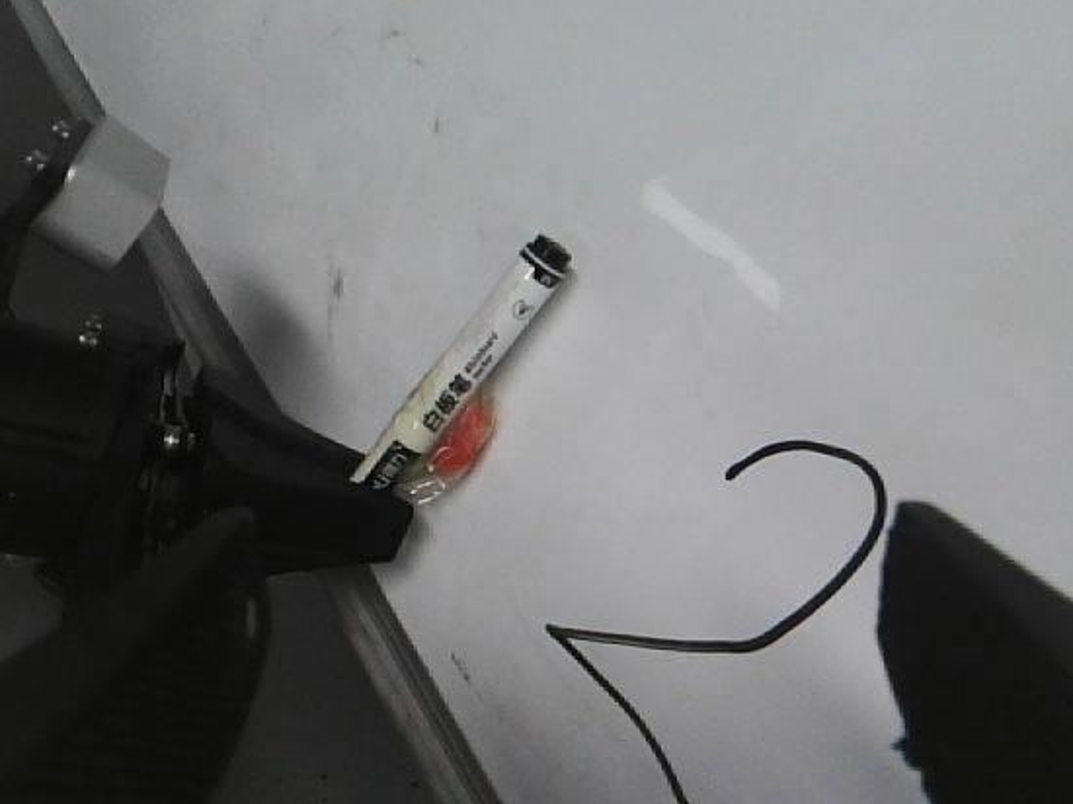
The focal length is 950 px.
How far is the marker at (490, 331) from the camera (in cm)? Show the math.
Real size ~ 9.8 cm
Edges: (371, 487), (558, 244)
Size in pixels = sqrt((558 - 371)**2 + (487 - 244)**2) = 307 px
Depth = focal length * real size / size in pixels = 950 * 9.8 / 307 = 30.3 cm
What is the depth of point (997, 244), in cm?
23.0
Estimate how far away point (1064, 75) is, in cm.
22.8
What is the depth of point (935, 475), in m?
0.23
